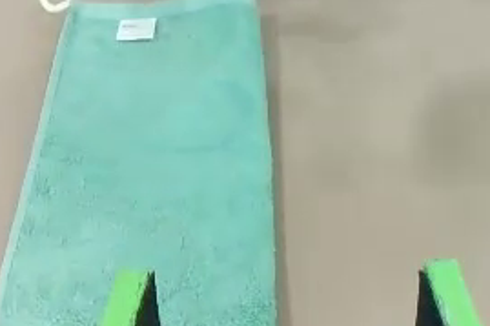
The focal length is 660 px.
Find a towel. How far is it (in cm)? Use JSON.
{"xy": [150, 173], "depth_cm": 45.8}
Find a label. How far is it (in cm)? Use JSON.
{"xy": [141, 28], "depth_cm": 55.8}
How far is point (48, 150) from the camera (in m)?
0.466
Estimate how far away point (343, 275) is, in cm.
41.9
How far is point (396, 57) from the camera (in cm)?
56.0
